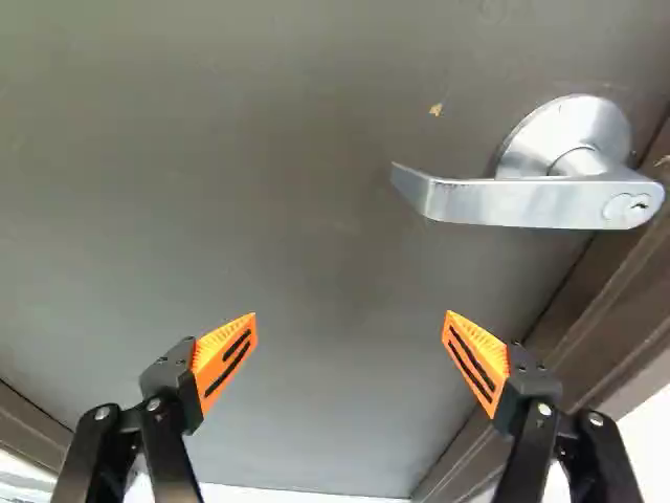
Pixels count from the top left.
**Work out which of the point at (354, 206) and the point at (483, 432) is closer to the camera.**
The point at (354, 206).

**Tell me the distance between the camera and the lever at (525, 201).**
126 millimetres.

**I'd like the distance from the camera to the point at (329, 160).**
183 millimetres.

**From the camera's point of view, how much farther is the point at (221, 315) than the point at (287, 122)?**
121 millimetres.

